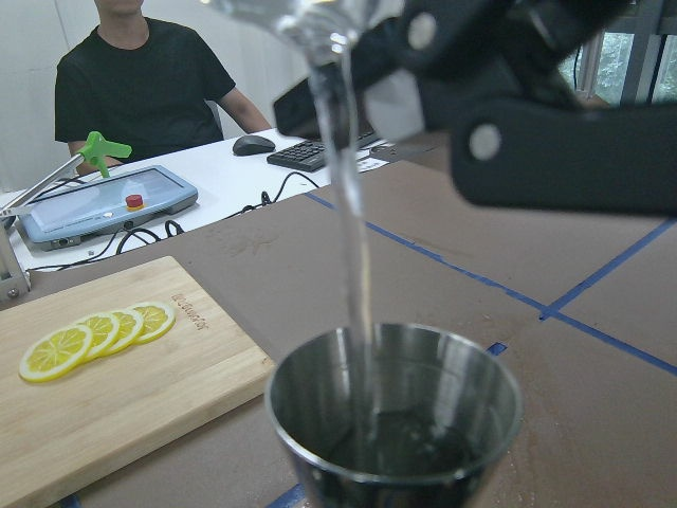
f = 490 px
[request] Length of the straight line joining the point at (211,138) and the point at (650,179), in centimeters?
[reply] 166.1 centimeters.
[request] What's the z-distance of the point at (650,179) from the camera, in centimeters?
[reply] 8.6 centimeters.
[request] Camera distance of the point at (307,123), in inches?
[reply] 6.6 inches.
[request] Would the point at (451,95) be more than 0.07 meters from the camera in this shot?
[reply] Yes.
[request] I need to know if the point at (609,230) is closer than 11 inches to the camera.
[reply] No.
